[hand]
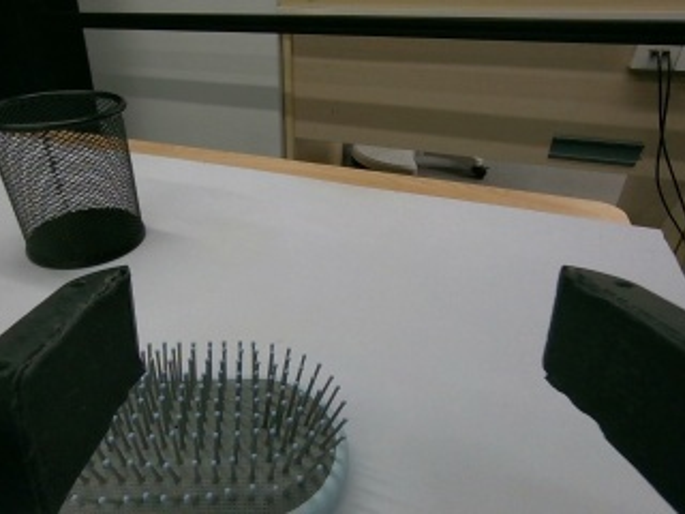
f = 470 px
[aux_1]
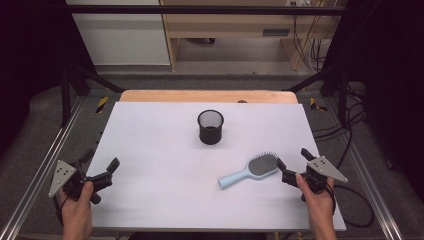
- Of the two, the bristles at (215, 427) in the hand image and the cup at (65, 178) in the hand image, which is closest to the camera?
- Out of the bristles at (215, 427) in the hand image and the cup at (65, 178) in the hand image, closest to the camera is the bristles.
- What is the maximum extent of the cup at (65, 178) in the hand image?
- The length of the cup at (65, 178) in the hand image is about 12.5 centimeters.
